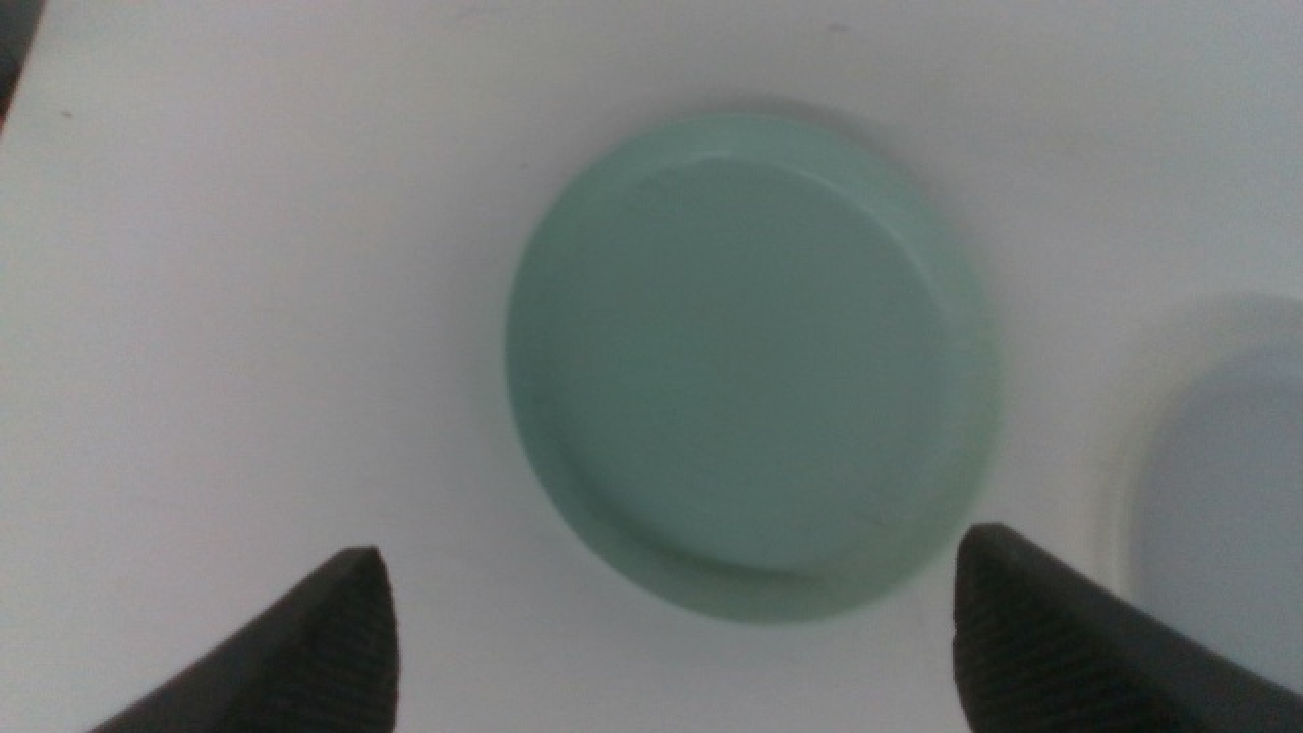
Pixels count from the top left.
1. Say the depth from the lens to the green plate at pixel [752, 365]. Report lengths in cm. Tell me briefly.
Somewhere near 35.6 centimeters.
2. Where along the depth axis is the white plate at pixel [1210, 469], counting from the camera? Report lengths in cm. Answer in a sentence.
I'd say 38.9 centimeters.
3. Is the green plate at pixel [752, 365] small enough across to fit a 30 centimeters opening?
yes
